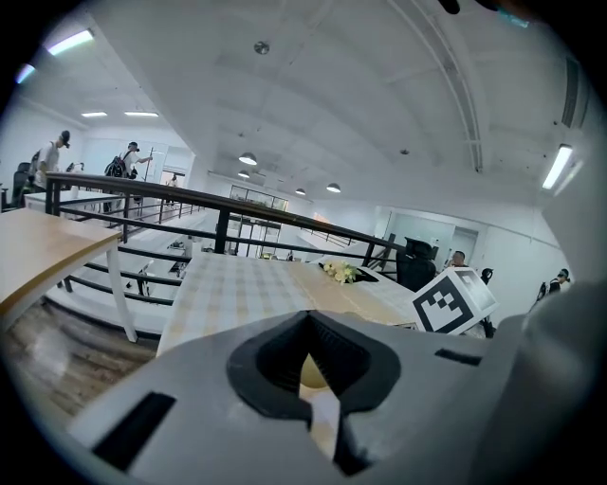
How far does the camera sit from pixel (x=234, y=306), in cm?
Approximately 32.7 cm.
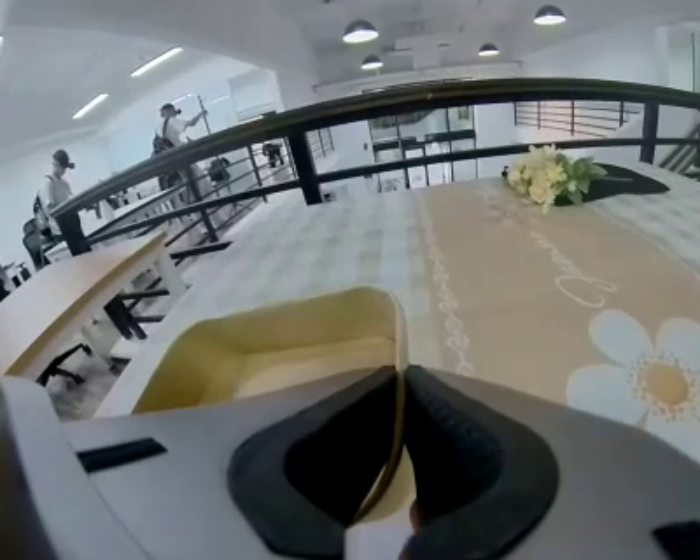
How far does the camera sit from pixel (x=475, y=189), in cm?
Approximately 52.9 cm.
